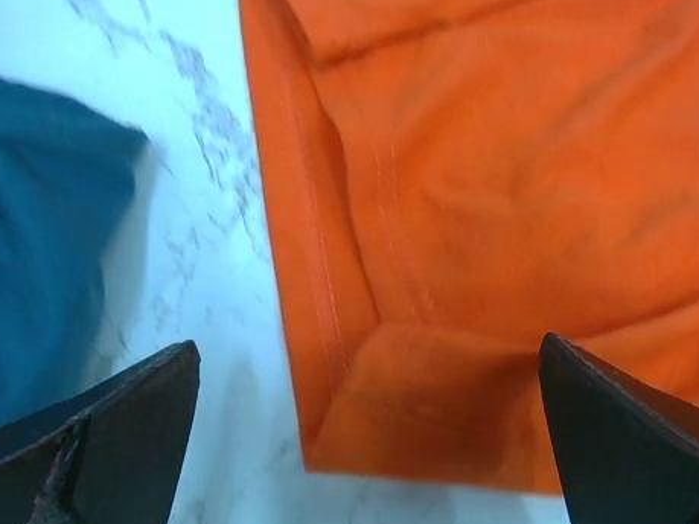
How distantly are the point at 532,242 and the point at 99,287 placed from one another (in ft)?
0.44

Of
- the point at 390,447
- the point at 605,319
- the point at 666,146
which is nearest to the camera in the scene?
the point at 390,447

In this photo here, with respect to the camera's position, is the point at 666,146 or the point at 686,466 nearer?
the point at 686,466

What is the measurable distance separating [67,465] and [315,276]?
113 millimetres

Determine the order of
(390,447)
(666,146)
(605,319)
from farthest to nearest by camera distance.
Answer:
(666,146)
(605,319)
(390,447)

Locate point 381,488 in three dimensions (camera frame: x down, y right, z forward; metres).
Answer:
(0.064, 0.009, 0.168)

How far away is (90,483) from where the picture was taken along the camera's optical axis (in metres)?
0.09

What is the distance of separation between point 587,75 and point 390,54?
2.84 inches

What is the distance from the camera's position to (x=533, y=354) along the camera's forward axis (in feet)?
0.54

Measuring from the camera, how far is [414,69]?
0.722 ft

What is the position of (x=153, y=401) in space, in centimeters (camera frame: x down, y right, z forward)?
(2.8, -3.9, 11.8)

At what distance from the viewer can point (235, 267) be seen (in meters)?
0.20

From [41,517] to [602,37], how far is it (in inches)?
8.98

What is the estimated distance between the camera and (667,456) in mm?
83

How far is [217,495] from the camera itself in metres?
0.17

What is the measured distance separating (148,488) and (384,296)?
9.3 cm

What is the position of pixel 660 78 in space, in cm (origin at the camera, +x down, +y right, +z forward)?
(-6.6, 11.2, 21.1)

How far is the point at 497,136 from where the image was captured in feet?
0.68

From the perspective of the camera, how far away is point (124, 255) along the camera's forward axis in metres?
0.20

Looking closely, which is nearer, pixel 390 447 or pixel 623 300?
pixel 390 447

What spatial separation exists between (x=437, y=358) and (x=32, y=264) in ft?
0.37

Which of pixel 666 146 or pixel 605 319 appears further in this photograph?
pixel 666 146

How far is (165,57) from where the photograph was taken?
23.5cm
